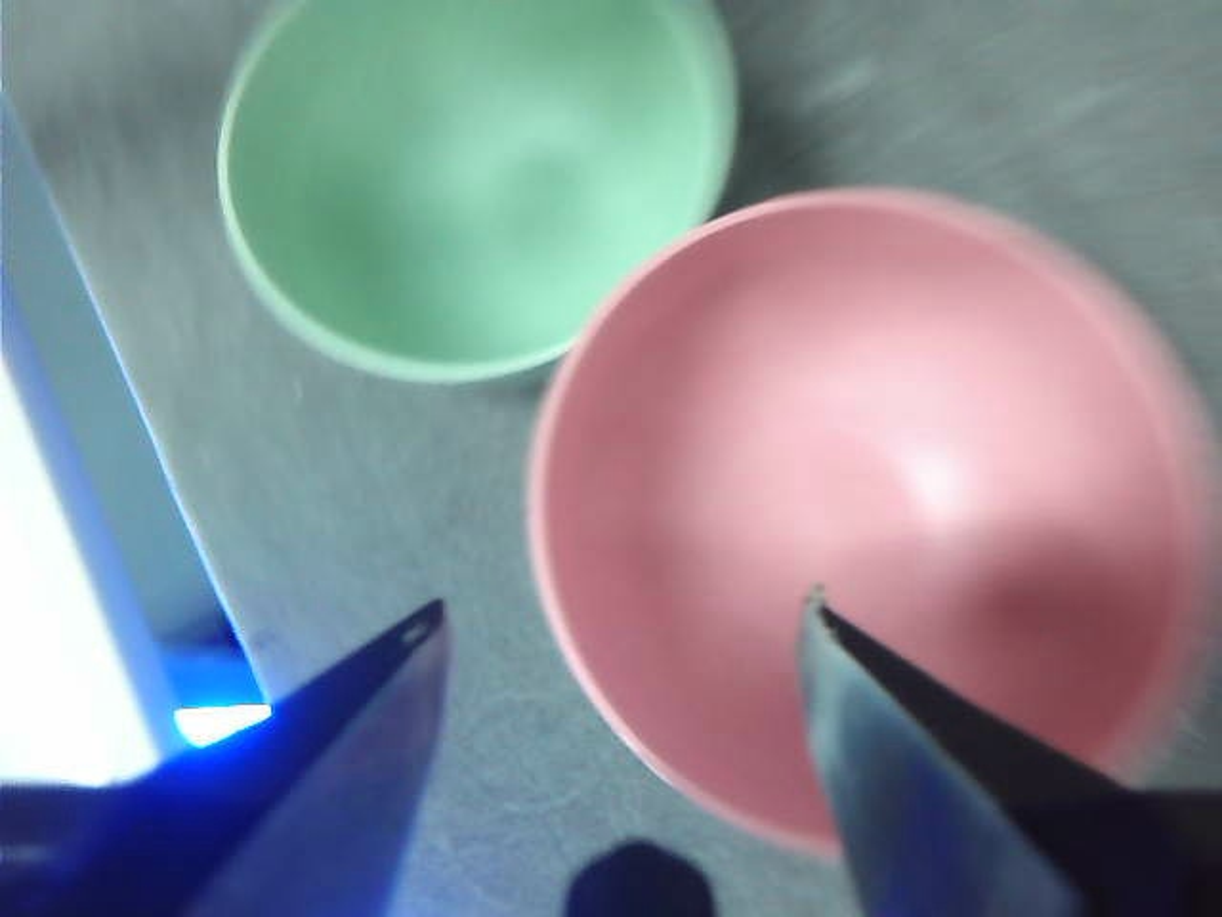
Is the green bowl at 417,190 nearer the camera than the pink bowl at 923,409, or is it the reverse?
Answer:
The pink bowl
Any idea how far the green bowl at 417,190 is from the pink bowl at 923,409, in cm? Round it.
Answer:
Roughly 19 centimeters
